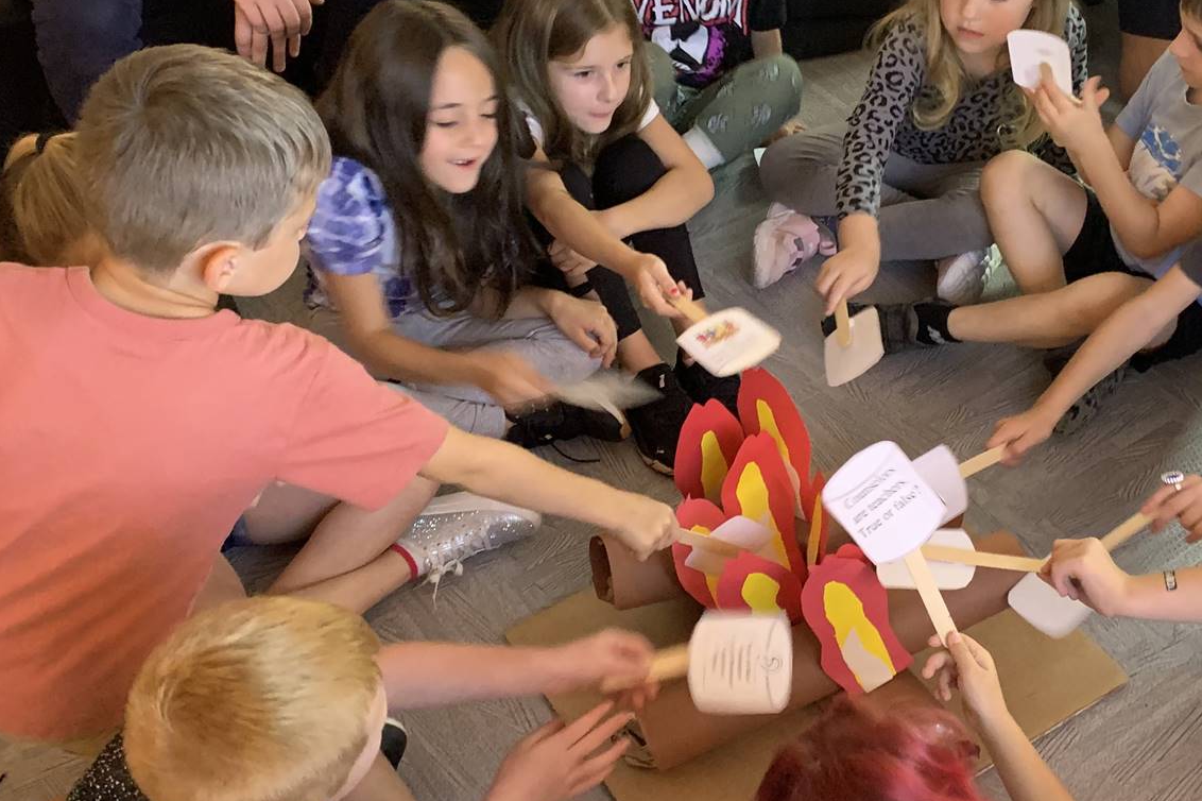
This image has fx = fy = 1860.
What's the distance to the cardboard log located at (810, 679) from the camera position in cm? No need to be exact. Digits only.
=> 185
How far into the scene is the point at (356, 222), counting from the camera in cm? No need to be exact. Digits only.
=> 202
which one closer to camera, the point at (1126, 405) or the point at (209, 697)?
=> point at (209, 697)
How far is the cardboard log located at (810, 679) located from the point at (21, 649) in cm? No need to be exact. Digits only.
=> 74
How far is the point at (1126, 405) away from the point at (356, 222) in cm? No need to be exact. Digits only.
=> 96
